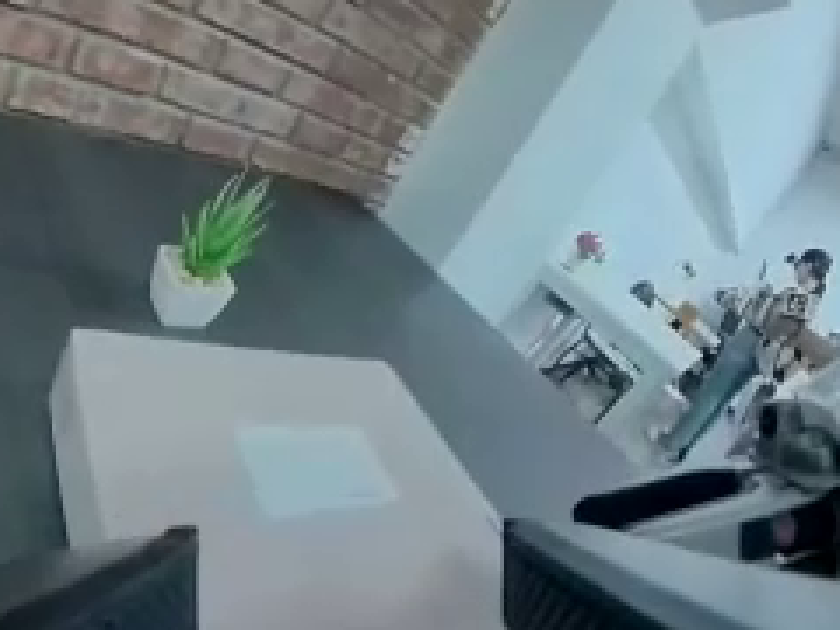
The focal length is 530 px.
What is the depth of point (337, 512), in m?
0.254
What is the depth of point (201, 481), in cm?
22.8
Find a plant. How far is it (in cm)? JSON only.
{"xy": [225, 225], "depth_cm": 38.7}
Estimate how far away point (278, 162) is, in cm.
85.2
